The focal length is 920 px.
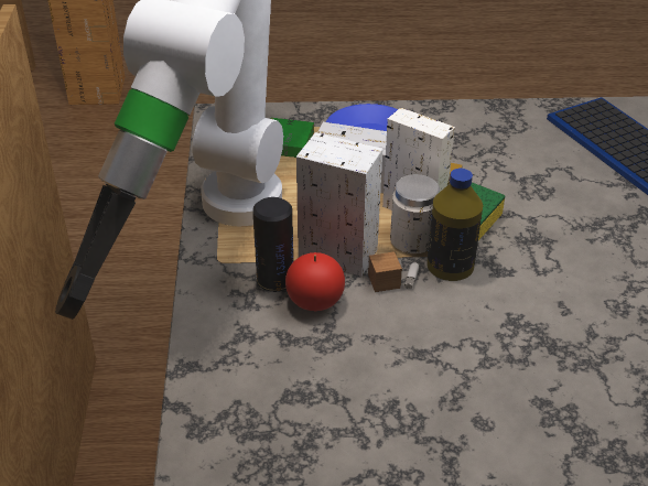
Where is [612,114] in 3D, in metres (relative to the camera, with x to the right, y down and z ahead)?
(0.523, -0.234, 1.647)

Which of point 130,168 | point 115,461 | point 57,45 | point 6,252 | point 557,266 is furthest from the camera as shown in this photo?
point 57,45

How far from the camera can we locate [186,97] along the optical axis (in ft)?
3.450

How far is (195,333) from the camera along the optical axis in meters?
1.244

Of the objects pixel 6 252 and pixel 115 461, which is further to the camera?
pixel 115 461

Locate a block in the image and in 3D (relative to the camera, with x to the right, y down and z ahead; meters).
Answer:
[385,271], at (0.085, 0.040, 1.284)

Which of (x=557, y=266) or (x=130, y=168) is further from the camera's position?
(x=557, y=266)

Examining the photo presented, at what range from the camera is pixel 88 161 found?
272.5 cm

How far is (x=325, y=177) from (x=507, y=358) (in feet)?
1.124

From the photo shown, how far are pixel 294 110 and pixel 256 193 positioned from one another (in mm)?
312

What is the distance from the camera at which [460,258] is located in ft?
4.252

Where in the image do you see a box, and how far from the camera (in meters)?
(416,150), 1.353 meters

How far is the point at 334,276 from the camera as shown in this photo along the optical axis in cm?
123.8

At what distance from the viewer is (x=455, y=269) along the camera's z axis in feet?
4.294

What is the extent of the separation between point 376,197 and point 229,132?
237 mm

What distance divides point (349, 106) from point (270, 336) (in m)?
0.562

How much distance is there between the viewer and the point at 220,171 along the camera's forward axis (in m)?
1.389

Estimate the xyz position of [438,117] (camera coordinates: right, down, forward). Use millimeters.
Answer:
(207, -228, 1665)

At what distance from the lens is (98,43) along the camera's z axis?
9.274ft
